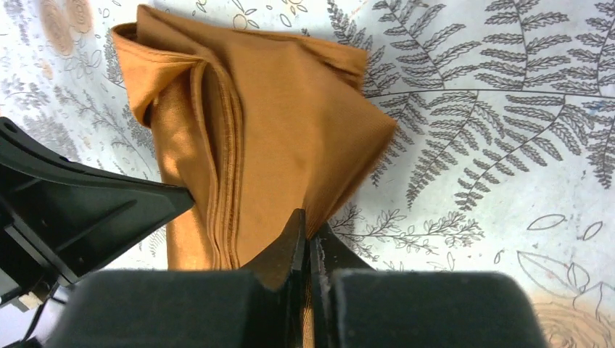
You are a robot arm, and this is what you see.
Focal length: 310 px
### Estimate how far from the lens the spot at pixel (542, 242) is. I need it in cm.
12.0

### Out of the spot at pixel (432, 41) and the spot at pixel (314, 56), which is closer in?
spot at pixel (432, 41)

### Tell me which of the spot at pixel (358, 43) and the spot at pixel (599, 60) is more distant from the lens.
spot at pixel (358, 43)

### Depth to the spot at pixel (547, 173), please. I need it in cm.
11.0

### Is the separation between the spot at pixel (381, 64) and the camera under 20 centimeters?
yep

